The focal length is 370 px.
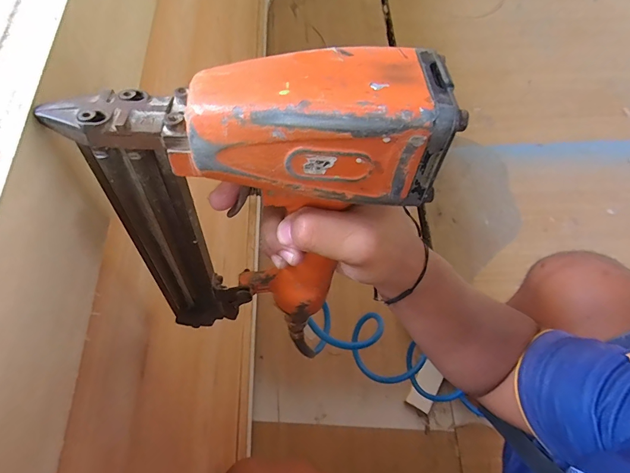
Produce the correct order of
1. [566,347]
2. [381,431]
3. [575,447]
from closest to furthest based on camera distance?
[575,447], [566,347], [381,431]

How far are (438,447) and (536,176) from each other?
26.44 inches

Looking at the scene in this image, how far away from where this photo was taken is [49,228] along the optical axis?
17.2cm

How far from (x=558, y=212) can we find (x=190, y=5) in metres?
0.899

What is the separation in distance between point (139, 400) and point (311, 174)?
25.5 centimetres

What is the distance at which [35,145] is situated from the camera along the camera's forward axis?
0.162 m

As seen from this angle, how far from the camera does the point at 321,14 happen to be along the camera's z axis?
3.826 feet

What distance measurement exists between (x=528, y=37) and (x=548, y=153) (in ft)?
1.504

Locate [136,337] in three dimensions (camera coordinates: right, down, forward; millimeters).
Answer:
(-143, 81, 296)

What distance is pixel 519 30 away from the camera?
1145 mm

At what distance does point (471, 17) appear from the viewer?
1.134m

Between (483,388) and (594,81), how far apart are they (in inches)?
43.36

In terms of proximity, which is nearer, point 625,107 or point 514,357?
point 514,357

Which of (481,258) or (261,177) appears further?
(481,258)

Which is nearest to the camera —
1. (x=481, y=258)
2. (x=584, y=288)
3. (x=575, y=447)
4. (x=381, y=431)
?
(x=575, y=447)

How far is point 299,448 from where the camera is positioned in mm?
711

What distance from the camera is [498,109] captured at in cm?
109.3

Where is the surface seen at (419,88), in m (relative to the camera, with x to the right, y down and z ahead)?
(0.042, -0.059, 0.146)

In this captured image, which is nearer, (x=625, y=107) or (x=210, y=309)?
(x=210, y=309)

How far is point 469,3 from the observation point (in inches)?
44.60

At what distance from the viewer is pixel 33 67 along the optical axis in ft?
0.547

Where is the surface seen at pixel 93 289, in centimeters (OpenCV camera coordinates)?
(-12.4, 2.9, 20.6)

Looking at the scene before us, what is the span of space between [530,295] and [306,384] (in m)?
0.499
